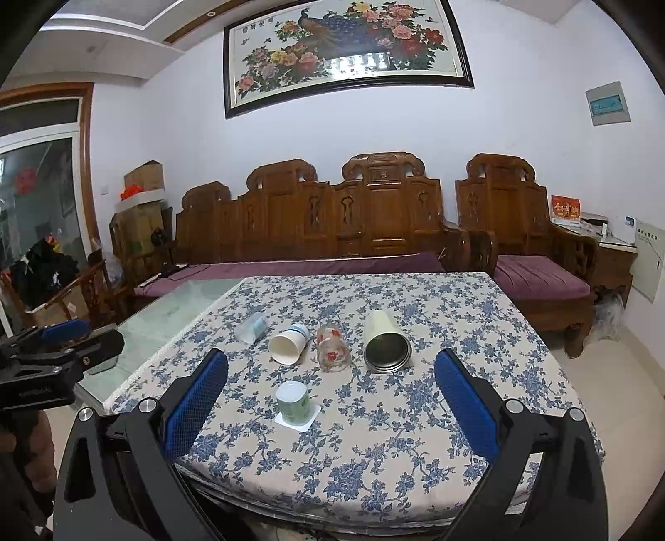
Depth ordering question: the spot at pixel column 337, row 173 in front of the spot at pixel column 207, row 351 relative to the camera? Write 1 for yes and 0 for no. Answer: 0
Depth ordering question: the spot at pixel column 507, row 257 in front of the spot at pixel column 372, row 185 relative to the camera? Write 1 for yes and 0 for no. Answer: 1
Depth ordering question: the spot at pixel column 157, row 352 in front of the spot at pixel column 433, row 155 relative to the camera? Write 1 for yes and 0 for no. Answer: 1
